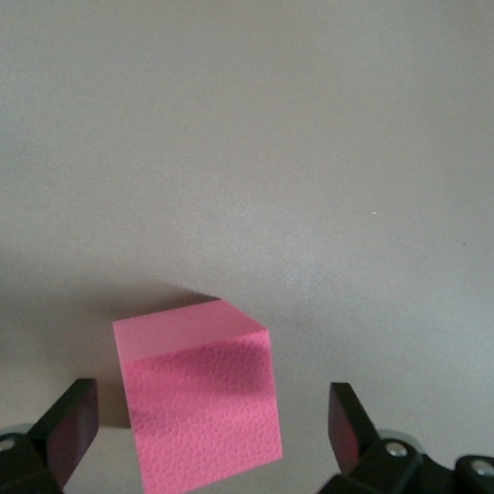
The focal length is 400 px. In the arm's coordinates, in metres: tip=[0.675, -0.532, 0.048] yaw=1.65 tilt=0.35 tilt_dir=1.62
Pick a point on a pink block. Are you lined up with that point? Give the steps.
Pink block: pixel (200, 393)
Spot straight below the gripper: (213, 402)
Gap right in the image ≈ -0.008 m
Gap up in the image ≈ 0.009 m
Image right, in the arm's axes = (cos(yaw), sin(yaw)) = (cos(1.65), sin(1.65)) = (-0.079, 0.997)
Image up, in the arm's axes = (-sin(yaw), cos(yaw)) = (-0.997, -0.079)
Move = gap right × image right + gap up × image up = -0.008 × (-0.079, 0.997) + 0.009 × (-0.997, -0.079) = (-0.008, -0.009) m
New position = tip + move = (0.675, -0.532) + (-0.008, -0.009) = (0.667, -0.541) m
Distance to move = √((-0.008)² + (-0.009)²) = 0.012 m
Lined up (within 0.02 m)? 0.012 < 0.02, so yes
